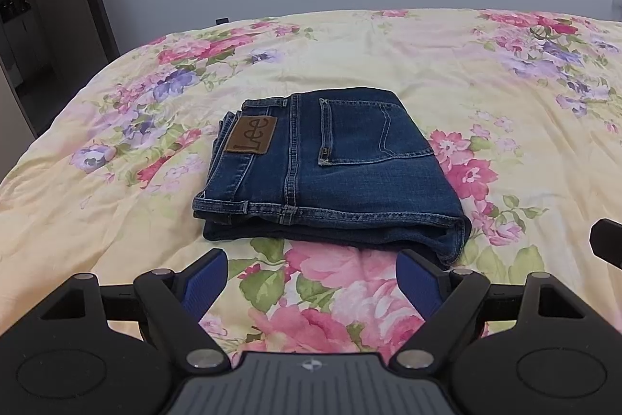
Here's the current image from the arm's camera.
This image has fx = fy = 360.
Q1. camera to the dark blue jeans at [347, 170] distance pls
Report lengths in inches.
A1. 14.3 in

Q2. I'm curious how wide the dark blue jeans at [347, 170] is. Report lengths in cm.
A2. 27.1 cm

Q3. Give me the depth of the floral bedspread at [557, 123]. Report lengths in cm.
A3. 45.0 cm

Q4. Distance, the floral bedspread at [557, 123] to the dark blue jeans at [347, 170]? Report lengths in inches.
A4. 14.2 in

